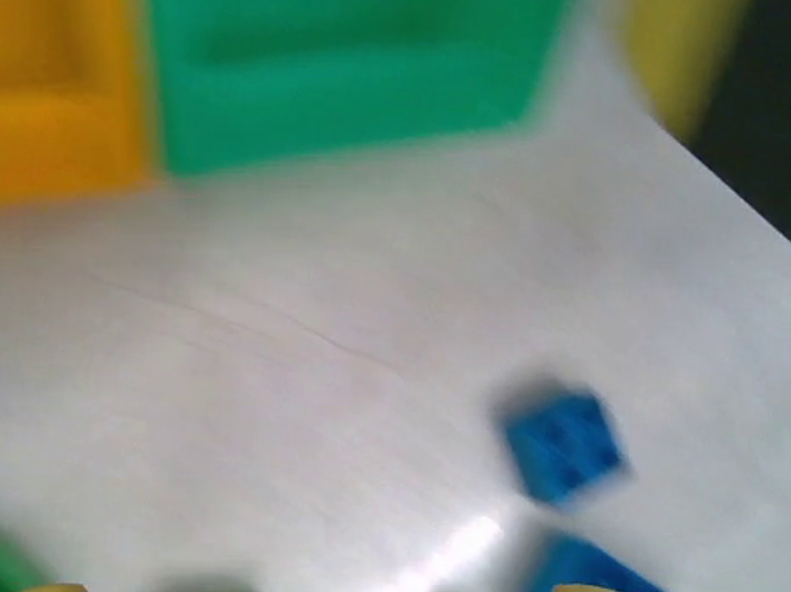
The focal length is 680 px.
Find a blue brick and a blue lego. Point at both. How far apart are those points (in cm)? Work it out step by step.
Blue brick: pixel (575, 561), depth ≈ 23.1 cm
Blue lego: pixel (563, 446), depth ≈ 22.7 cm
Gap in the image plane ≈ 4.0 cm
Depth gap = 23.1 - 22.7 = 0.4 cm
Distance = sqrt(gap in the image plane^2 + depth gap^2) = sqrt(4.0^2 + 0.4^2) = 4.0 cm
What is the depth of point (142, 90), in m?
0.164
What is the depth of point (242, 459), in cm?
22.0
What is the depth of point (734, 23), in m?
0.106
